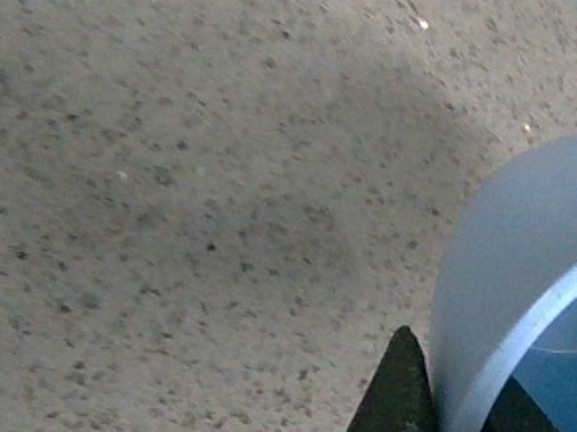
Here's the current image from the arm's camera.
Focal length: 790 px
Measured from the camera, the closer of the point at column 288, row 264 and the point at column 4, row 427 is the point at column 4, row 427.
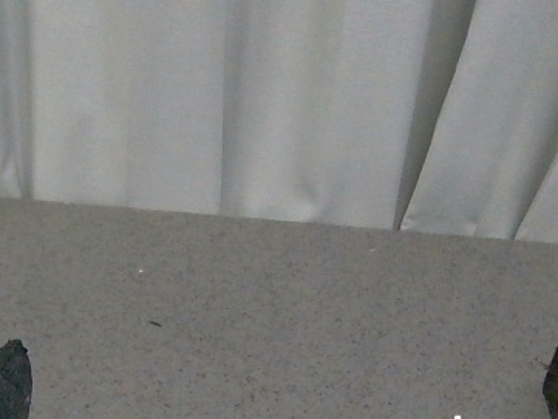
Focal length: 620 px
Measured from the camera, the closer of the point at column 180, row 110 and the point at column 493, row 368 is the point at column 493, row 368.
